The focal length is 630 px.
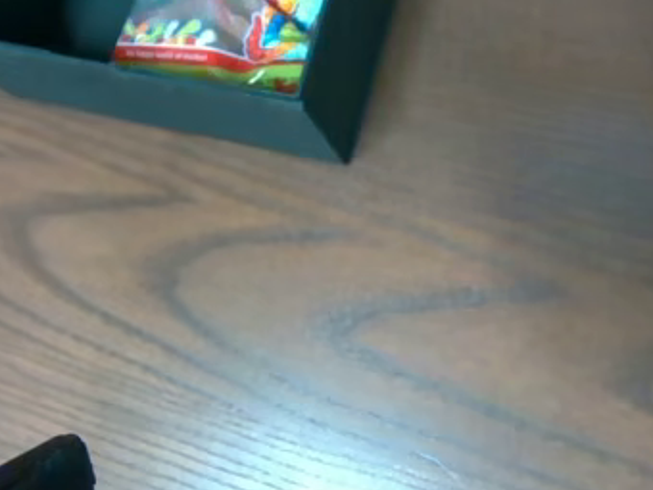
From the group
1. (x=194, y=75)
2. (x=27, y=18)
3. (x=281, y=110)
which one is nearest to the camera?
(x=281, y=110)

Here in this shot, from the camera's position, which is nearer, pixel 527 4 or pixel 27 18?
pixel 527 4

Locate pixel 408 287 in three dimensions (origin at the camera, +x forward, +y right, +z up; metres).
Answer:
(0.300, 0.040, -0.020)

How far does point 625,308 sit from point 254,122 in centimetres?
18.8

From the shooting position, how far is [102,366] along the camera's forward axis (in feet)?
1.090

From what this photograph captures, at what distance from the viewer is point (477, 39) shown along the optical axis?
1.034ft

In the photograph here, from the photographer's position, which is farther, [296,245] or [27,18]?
[27,18]

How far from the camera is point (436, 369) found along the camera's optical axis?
288 mm

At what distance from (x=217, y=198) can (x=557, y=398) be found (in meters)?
0.196

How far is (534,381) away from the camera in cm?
27.6

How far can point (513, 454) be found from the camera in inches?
10.72

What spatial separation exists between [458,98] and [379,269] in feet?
0.313

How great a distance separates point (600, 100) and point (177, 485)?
0.914 ft

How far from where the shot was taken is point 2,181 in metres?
0.370

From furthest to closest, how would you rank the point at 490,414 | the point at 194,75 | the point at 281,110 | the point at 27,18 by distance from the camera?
1. the point at 27,18
2. the point at 194,75
3. the point at 490,414
4. the point at 281,110

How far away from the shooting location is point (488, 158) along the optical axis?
11.87 inches

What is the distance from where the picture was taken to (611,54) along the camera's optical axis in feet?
0.971

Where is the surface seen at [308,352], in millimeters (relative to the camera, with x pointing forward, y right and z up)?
(306, -8, -52)

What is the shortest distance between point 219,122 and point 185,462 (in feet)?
0.544

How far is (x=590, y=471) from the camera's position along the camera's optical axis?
0.262 m

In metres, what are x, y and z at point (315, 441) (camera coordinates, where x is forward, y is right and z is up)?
(0.296, -0.004, -0.093)

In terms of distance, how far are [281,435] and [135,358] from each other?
0.087 metres

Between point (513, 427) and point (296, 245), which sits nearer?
point (513, 427)
